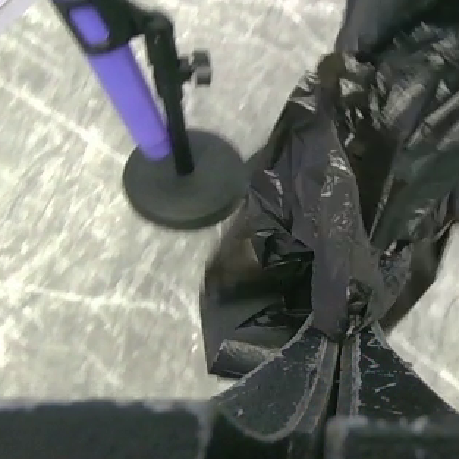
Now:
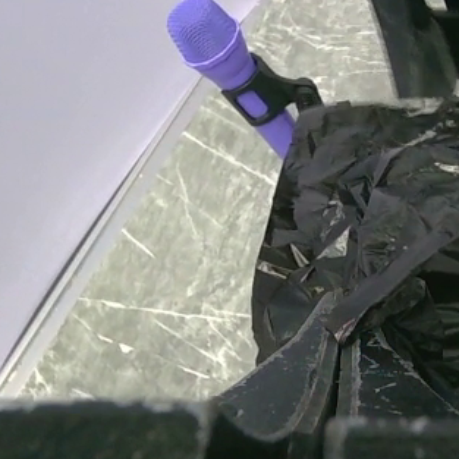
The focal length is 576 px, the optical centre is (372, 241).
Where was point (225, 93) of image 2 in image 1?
[55, 2]
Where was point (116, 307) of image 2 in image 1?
out of view
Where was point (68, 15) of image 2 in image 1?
out of view
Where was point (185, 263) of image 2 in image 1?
out of view
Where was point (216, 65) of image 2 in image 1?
out of view
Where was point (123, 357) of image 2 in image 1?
out of view
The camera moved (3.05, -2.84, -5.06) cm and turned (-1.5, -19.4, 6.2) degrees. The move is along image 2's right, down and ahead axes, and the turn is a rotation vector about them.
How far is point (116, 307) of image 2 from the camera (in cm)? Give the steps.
Same point in image 1: out of view, so can't triangulate
Estimated depth ≈ 62.9 cm
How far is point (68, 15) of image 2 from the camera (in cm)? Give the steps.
Same point in image 1: out of view, so can't triangulate
Estimated depth ≈ 59.1 cm
